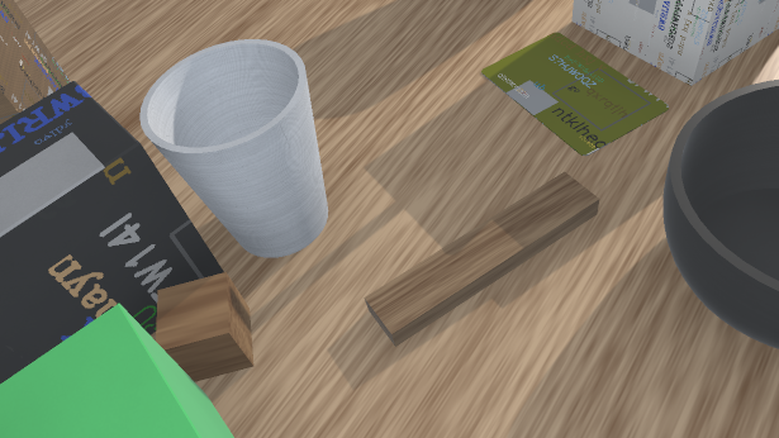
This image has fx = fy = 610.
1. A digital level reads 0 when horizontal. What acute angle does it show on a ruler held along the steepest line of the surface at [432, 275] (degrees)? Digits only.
0
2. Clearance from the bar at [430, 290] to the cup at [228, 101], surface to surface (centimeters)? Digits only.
4.7
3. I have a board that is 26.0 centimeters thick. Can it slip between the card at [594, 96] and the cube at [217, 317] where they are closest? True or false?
false
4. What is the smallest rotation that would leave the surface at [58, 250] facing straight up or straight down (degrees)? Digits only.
90
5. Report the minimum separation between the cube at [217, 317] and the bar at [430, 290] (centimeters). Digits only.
5.2
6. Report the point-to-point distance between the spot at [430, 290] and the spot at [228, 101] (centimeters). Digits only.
12.4
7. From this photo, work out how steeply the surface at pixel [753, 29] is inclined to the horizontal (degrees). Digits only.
90
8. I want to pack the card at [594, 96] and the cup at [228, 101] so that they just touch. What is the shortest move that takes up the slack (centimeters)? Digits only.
11.3
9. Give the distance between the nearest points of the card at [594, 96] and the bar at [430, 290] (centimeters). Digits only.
2.2
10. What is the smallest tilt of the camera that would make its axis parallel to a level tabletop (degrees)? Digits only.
50
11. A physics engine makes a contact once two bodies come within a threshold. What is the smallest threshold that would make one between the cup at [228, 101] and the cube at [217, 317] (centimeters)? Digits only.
2.4
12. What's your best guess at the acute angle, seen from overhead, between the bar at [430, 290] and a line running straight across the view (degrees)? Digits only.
33
